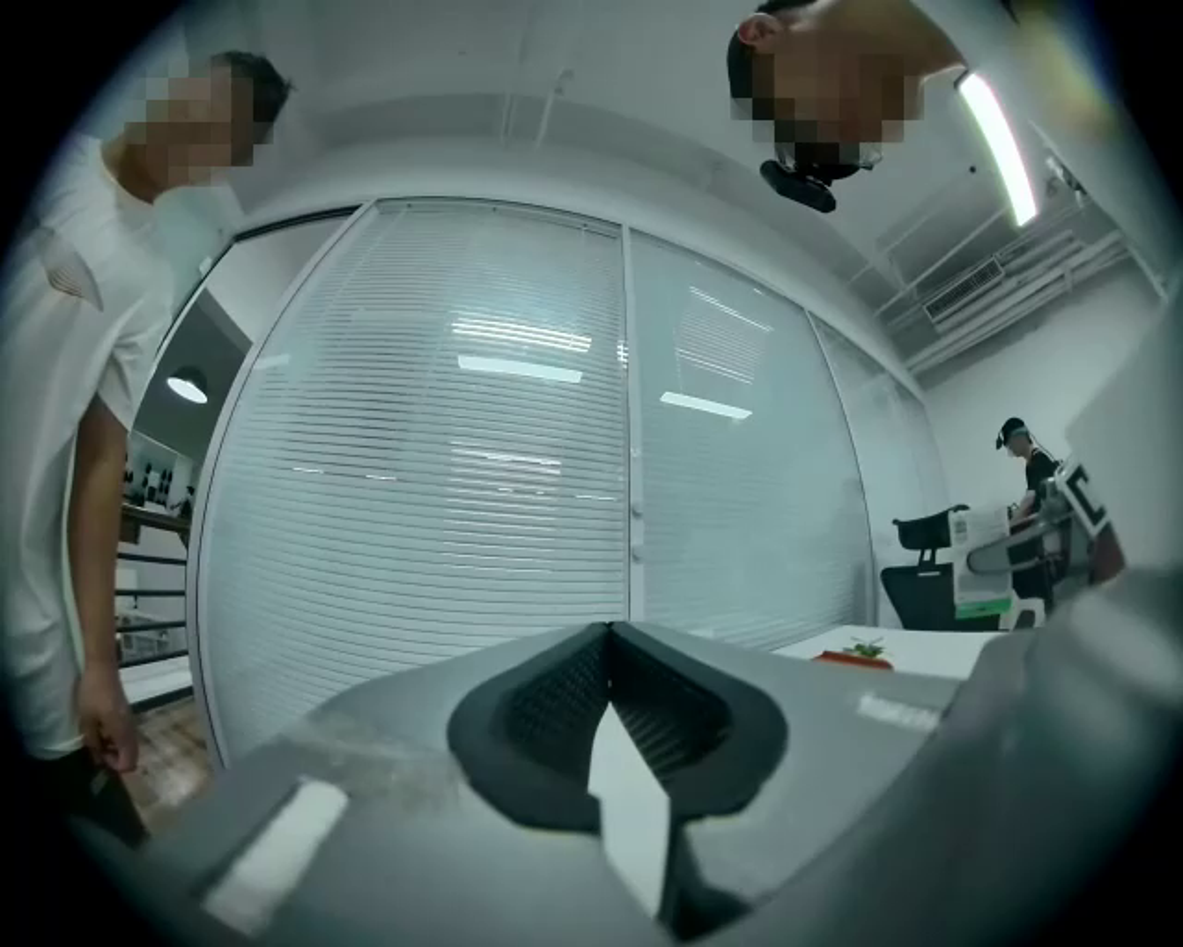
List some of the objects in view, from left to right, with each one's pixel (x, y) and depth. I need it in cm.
1. tube light: [492, 365]; 63.7 cm
2. white window blind: [756, 533]; 69.5 cm

